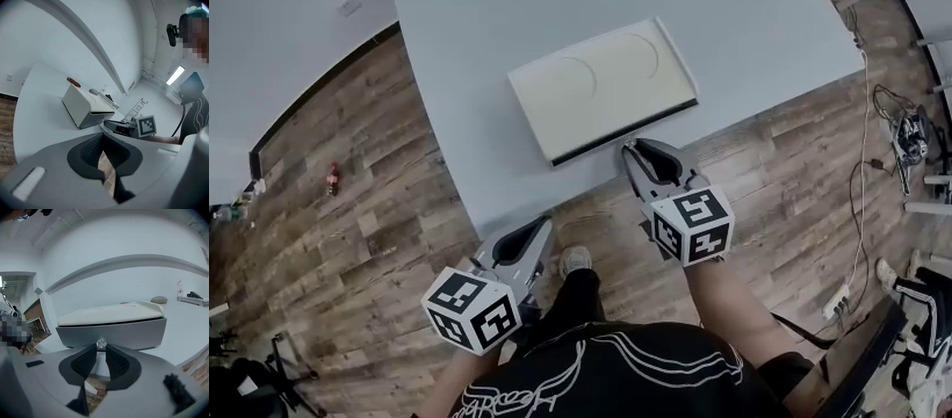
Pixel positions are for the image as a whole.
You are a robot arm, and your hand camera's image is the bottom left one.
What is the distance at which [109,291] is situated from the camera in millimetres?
988

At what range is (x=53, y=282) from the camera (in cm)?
103.6

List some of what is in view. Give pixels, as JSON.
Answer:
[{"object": "small clear knob", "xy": [101, 342]}]

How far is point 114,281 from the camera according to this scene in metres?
0.924

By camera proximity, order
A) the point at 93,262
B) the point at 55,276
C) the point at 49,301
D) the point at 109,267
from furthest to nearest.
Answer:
the point at 49,301 → the point at 55,276 → the point at 109,267 → the point at 93,262

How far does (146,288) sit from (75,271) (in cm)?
123.0

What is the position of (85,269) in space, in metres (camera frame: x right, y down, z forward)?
(-0.324, -0.759, 0.889)

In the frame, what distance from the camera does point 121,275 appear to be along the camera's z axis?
873 mm

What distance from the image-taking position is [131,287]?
90.0 centimetres

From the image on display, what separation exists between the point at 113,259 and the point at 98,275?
0.356 m

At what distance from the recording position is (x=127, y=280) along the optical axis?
880 millimetres

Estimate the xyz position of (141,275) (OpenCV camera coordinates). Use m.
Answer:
(0.593, -0.610, 0.809)

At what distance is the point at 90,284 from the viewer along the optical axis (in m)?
1.015

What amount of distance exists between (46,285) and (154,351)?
1999 millimetres

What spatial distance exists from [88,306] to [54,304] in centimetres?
105.9

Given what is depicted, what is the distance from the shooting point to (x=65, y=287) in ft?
3.698

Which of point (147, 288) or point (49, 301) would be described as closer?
point (147, 288)
